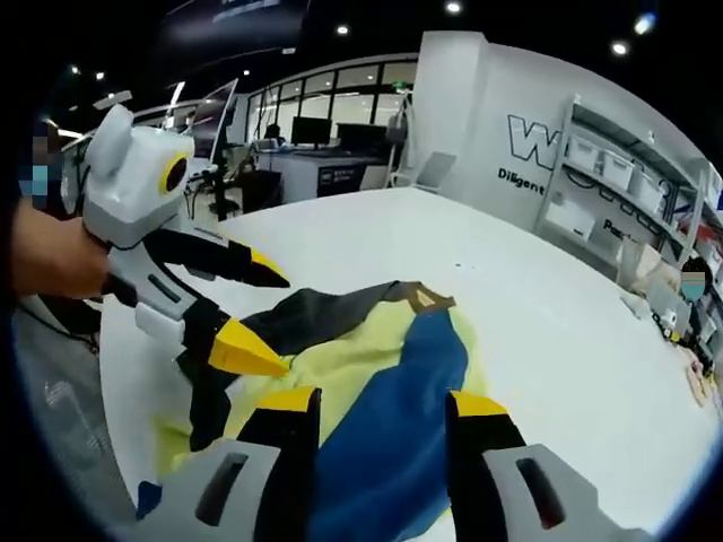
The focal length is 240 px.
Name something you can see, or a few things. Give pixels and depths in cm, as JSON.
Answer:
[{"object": "garment", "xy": [395, 373], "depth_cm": 20.2}, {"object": "dark grey sleeve", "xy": [322, 316], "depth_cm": 25.5}]

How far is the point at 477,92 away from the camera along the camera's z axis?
1.66m

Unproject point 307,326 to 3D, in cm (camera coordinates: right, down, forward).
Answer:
(-6.8, 4.5, 23.5)

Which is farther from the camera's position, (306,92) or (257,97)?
(257,97)

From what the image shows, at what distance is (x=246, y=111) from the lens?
4206 mm

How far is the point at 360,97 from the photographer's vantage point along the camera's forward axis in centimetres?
302.1

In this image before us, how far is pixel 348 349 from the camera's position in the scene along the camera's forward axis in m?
0.23

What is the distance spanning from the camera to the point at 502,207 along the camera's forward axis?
218.6 centimetres

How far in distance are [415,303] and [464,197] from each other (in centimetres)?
247.3

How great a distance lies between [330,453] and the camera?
0.434ft

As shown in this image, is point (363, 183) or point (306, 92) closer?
point (363, 183)

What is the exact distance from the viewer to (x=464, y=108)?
1771mm

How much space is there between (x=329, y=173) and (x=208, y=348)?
219.5 centimetres

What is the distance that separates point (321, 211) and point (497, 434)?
0.61m

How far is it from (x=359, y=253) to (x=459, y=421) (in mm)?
376

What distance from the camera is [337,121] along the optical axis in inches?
135.89

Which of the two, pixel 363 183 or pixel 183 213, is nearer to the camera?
pixel 183 213

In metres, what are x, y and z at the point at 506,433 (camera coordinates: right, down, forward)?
(0.045, 0.051, 0.060)
